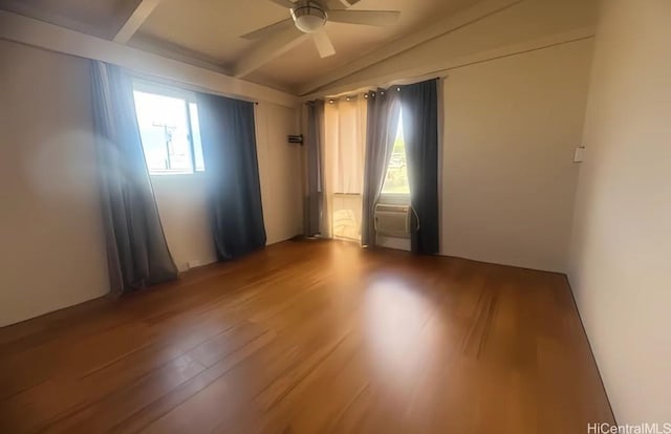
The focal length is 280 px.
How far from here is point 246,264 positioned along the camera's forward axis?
3.79m

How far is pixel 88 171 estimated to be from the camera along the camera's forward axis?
2.72 metres

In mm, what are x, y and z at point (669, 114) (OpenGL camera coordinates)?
(1348, 413, -1125)

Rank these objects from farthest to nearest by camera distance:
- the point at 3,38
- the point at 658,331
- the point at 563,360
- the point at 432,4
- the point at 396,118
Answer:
the point at 396,118, the point at 432,4, the point at 3,38, the point at 563,360, the point at 658,331

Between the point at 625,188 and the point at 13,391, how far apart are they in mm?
3687

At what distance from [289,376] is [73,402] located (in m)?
1.18

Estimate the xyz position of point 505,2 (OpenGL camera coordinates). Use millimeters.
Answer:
(1857, 2337, -3037)

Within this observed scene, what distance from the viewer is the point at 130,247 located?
9.70 feet

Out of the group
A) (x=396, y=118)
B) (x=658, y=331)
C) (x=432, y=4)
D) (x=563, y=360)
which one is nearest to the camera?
(x=658, y=331)

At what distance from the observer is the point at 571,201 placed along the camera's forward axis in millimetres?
2992

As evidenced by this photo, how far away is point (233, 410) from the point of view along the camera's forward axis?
1447 millimetres

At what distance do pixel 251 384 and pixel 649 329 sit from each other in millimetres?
1905

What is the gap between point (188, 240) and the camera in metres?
3.62

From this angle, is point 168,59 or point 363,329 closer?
point 363,329

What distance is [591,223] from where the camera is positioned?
220 centimetres

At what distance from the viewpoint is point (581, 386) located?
1.56 m

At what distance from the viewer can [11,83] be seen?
2.28 meters

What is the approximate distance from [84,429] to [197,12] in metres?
3.23

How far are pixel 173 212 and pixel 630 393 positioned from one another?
13.3 ft

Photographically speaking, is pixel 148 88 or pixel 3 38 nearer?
pixel 3 38

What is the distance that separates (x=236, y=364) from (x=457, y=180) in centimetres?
324

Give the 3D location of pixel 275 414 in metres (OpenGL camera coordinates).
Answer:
(-0.31, -1.00, -1.42)

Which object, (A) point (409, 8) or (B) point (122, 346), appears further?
(A) point (409, 8)
